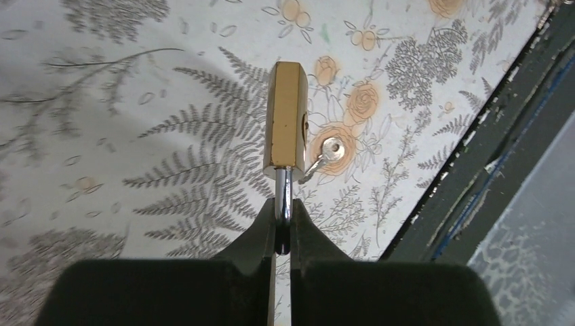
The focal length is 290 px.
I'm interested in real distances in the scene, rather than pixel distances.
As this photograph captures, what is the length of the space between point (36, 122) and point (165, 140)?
0.199ft

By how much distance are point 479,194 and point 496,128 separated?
0.228 feet

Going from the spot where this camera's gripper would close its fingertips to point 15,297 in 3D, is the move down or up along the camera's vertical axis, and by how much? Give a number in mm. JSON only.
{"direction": "down", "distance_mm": 57}

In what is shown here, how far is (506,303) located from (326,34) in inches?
17.80

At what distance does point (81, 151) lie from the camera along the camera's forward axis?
156mm

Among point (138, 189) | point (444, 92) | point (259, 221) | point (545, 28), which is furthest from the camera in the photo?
point (545, 28)

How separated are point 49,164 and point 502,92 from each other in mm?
354

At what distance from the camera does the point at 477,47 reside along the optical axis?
24.3 cm

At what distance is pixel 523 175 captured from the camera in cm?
32.2

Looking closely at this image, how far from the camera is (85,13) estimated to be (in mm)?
140

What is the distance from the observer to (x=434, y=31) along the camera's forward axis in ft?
0.725

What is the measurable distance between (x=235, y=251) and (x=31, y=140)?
138 millimetres

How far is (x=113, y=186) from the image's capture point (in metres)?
0.168

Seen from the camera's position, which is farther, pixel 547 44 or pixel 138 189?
pixel 547 44

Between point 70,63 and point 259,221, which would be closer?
point 259,221

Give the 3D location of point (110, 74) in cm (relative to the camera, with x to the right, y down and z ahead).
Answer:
(-9.3, -4.8, 15.1)

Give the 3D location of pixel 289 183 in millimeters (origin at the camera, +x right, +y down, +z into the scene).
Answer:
(0, 6, 108)

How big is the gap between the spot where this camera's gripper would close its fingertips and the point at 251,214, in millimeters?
67

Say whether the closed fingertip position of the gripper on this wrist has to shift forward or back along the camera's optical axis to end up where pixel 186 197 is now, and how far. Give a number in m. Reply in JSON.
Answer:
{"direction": "forward", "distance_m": 0.037}

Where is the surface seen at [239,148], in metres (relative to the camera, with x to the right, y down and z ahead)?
(-0.032, -0.012, 0.190)

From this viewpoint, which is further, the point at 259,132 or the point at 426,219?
the point at 426,219

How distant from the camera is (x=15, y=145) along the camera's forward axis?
5.70 inches

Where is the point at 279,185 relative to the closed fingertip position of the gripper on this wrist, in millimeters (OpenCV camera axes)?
(-1, -12, -42)

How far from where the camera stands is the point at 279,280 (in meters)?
0.115

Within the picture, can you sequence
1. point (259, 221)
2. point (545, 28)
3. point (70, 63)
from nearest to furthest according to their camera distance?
point (259, 221) < point (70, 63) < point (545, 28)

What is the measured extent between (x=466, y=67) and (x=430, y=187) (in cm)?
10.9

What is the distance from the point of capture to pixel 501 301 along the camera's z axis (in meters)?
0.400
